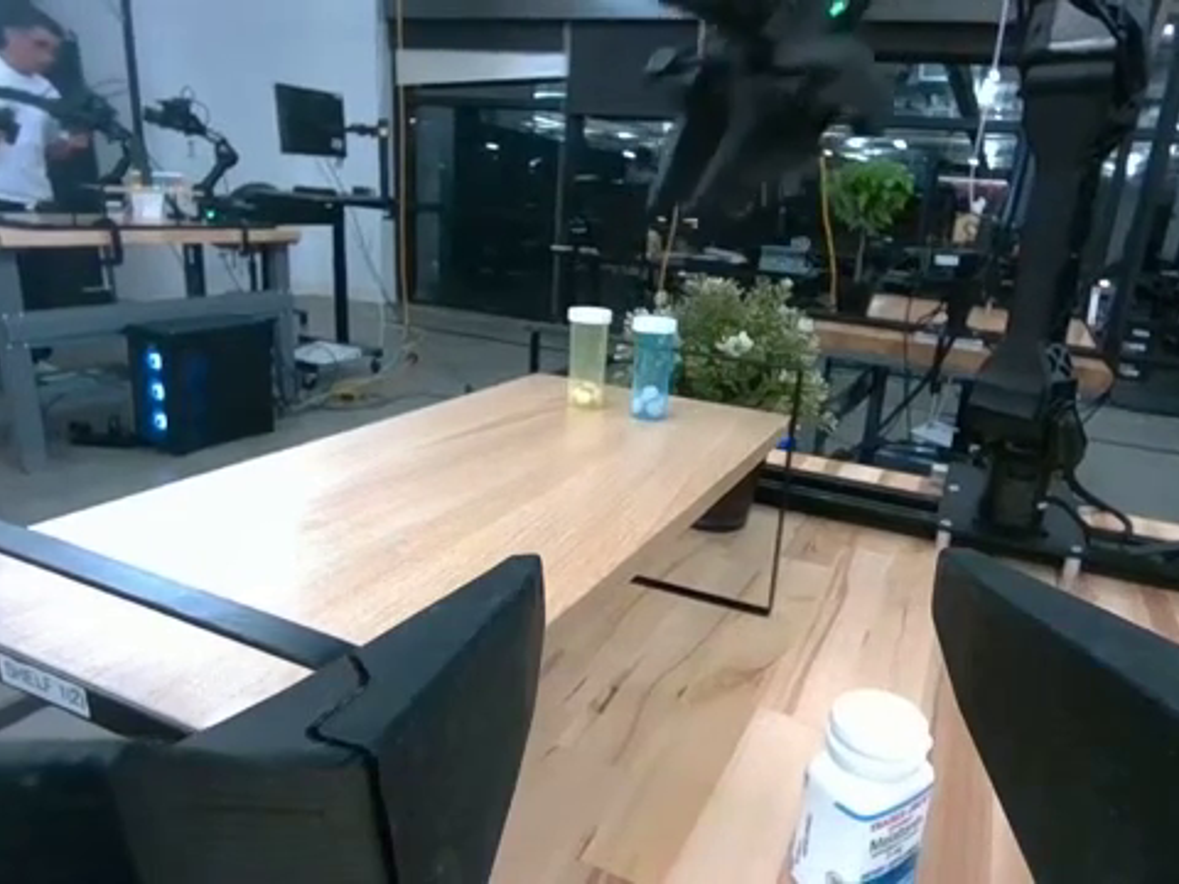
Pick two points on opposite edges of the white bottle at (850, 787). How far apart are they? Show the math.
True span ≈ 5.1 cm
Edge pixels: (803, 779), (929, 802)
Apparent span = √((929 − 803)² + (802 − 779)²) = 128 px
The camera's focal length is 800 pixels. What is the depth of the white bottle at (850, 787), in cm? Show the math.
Depth = focal length × true span / apparent span = 800 × 5.1 / 128 = 31.9 cm
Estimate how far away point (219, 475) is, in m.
0.348
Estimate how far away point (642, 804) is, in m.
0.384
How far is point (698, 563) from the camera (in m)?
0.649
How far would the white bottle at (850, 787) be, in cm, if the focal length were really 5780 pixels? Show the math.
Depth = focal length × true span / apparent span = 5780 × 5.1 / 128 = 230.3 cm
